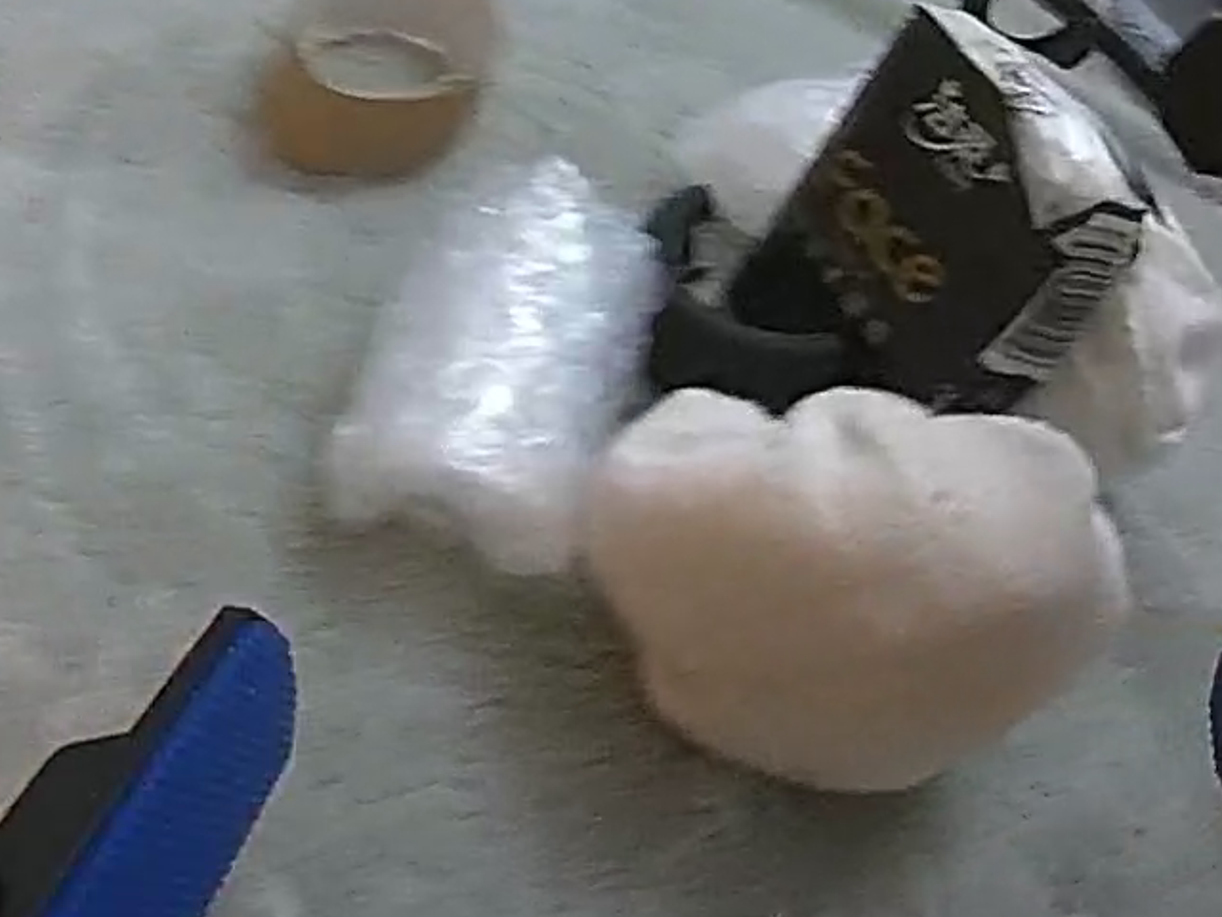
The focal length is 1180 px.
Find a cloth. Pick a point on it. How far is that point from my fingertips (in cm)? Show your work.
Where the fingertips would meet: at (743, 602), depth ≈ 13.1 cm
Cloth: at (854, 587), depth ≈ 12.5 cm
Forward = object depth - fingertip depth = 12.5 - 13.1 = -0.6 cm
Right of the fingertips ≈ 1.2 cm
Down from the fingertips ≈ -0.3 cm
Total distance = sqrt(forward^2 + right^2 + down^2) = sqrt((-0.6)^2 + 1.2^2 + (-0.3)^2) = 1.4 cm
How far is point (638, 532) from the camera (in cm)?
13.6
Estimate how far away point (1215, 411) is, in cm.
27.2
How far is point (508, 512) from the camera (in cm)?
14.7
